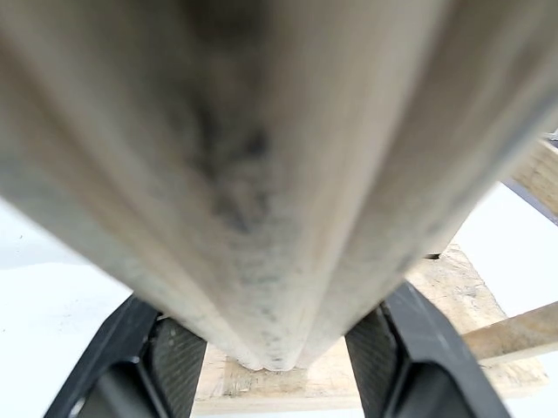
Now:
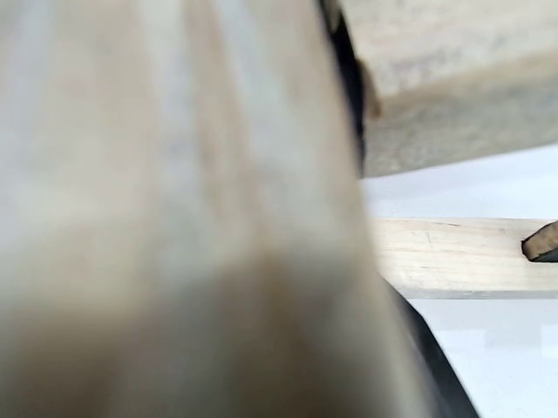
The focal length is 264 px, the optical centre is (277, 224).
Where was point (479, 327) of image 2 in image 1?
out of view
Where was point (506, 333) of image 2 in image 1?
out of view
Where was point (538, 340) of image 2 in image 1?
out of view
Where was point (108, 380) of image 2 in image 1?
out of view
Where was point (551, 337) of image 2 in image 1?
out of view
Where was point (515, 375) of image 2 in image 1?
out of view
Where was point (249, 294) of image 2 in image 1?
out of view
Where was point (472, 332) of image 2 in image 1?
out of view
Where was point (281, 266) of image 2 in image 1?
out of view
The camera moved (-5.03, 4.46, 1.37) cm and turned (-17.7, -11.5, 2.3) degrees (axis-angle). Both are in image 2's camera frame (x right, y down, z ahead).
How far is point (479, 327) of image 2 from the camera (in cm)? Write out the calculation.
Match in image 1: out of view, so can't triangulate
Depth by eye ~ 12.7 cm
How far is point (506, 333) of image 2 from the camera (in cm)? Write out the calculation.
Match in image 1: out of view, so can't triangulate
Depth by eye ~ 12.6 cm
